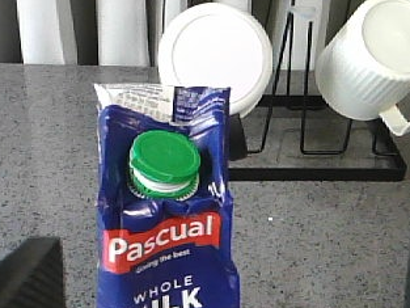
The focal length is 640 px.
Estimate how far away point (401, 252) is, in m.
0.507
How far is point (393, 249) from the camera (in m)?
0.509
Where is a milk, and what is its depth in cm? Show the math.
Pixel: (166, 274)
Opposite edges: (98, 266), (234, 267)
Size in the image = √((234 - 98)² + (267 - 266)²) = 136 px
True size ≈ 6.0 cm
Depth = focal length · true size / size in the image = 640 · 6.0 / 136 = 28.2 cm
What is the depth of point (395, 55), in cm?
49.4
